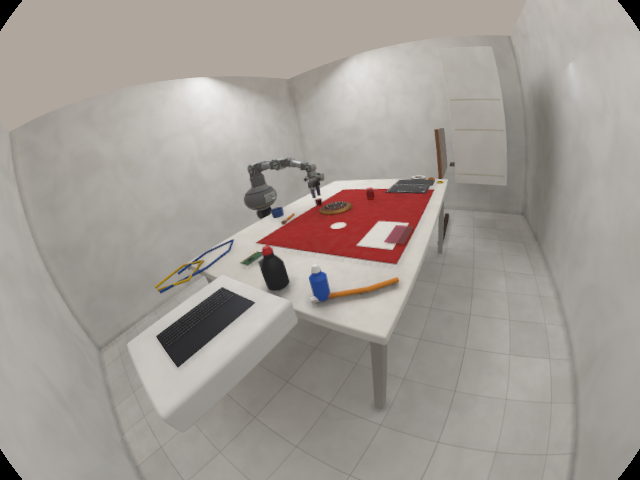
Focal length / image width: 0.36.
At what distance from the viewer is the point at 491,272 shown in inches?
66.72

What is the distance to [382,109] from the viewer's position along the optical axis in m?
3.019

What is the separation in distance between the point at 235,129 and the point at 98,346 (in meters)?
3.373

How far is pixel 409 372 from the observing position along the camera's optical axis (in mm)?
1138

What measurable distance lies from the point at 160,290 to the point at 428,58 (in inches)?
152.22

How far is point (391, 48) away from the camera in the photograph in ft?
7.964

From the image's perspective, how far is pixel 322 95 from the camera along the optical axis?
11.189 feet

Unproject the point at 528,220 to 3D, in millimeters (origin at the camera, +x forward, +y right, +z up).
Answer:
(2199, 2810, 263)

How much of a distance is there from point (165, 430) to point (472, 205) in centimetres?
423.7

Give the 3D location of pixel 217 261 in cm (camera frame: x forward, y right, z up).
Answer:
(125.0, -59.8, -12.5)

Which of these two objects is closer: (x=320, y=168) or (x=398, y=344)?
(x=398, y=344)

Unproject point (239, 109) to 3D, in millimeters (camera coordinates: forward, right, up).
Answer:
(2893, -1192, 1933)

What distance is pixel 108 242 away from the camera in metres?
1.717

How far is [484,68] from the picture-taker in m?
1.220

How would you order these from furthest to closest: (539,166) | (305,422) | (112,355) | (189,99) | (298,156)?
(298,156), (189,99), (539,166), (112,355), (305,422)

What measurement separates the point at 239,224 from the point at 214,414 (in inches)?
101.34

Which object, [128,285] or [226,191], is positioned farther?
[226,191]

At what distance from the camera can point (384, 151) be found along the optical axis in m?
3.340

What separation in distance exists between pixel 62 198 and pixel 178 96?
5.976ft

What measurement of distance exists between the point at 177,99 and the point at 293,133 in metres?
2.207

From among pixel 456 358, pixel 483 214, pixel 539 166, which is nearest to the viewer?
pixel 456 358

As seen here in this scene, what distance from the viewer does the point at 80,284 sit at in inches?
56.37
